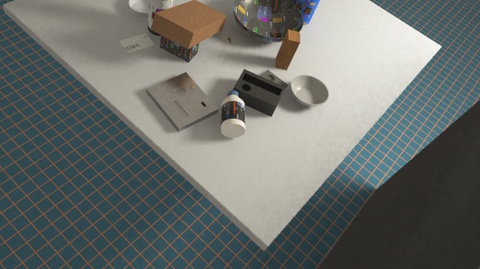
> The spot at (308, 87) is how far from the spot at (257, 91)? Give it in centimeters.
18.7 centimetres
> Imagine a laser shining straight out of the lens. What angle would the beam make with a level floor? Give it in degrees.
51°
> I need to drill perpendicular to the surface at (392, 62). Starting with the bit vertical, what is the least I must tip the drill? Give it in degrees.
0°
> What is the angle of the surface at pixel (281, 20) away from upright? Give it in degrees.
61°
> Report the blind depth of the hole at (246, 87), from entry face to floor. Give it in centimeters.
1.4 centimetres
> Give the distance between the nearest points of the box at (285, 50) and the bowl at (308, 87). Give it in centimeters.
5.2 centimetres
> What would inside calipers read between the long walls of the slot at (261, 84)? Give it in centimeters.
2.7 centimetres
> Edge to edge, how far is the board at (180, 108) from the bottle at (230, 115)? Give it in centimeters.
0.7 centimetres
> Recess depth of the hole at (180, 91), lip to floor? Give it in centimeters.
0.4 centimetres
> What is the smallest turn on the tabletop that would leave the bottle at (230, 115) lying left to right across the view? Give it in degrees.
89°
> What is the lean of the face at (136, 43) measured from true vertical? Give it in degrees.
90°
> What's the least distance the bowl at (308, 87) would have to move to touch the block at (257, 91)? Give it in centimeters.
2.3 centimetres
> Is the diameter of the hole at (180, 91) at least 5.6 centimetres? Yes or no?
No
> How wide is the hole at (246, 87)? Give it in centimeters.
2.6 centimetres
